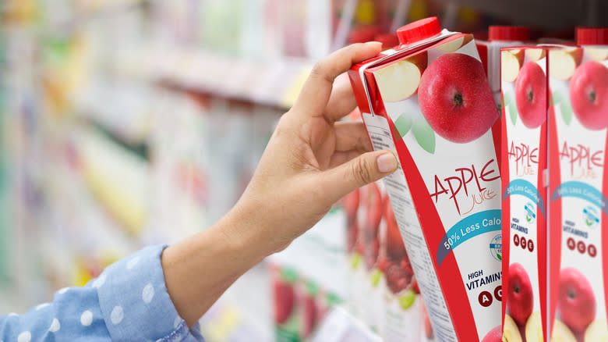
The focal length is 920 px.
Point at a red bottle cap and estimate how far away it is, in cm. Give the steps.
Pixel: (418, 30)
Edges: (398, 37), (438, 24)
Apparent size = √((438 - 398)² + (37 - 24)²) = 42 px
Physical size ≈ 2.9 cm
Distance from the camera = focal length · physical size / apparent size = 920 · 2.9 / 42 = 63.5 cm
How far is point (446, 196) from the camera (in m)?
0.645
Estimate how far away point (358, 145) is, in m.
0.794
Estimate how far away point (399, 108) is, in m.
0.630
